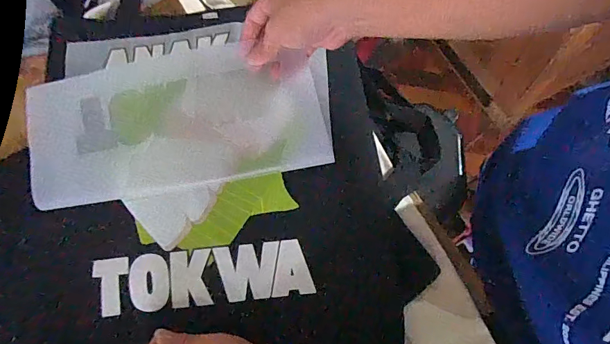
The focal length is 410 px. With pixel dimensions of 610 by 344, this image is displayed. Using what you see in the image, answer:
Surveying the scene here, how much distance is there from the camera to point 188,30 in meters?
0.531

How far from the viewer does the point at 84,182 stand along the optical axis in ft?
1.447

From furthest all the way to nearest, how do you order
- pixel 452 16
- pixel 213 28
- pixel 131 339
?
1. pixel 213 28
2. pixel 131 339
3. pixel 452 16

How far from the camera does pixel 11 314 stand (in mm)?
391

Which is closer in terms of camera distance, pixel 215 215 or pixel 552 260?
pixel 552 260

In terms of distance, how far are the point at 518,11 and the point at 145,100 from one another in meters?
0.379

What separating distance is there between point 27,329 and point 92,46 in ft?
1.132

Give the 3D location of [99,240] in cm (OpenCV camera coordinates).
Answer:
(-21.8, 7.2, 43.1)

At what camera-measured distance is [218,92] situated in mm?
463

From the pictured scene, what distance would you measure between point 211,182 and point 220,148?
40 millimetres

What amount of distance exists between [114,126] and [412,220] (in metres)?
0.344

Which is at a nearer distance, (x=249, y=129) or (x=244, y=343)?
(x=244, y=343)

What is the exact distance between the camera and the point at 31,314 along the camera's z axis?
0.397 metres

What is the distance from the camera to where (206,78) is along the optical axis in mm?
462

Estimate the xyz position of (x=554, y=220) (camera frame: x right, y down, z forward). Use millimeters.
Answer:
(200, 39, 327)

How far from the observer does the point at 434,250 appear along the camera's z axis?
0.433 meters

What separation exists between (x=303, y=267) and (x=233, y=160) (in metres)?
0.140

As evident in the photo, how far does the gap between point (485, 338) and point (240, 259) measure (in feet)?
0.871

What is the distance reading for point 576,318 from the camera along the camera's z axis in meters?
0.247

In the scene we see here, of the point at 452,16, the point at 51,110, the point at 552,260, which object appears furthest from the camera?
the point at 51,110

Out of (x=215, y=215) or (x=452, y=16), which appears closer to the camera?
(x=452, y=16)

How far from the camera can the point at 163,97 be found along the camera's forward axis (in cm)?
45.8

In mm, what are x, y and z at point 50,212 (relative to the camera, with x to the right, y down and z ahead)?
(-273, 43, 435)
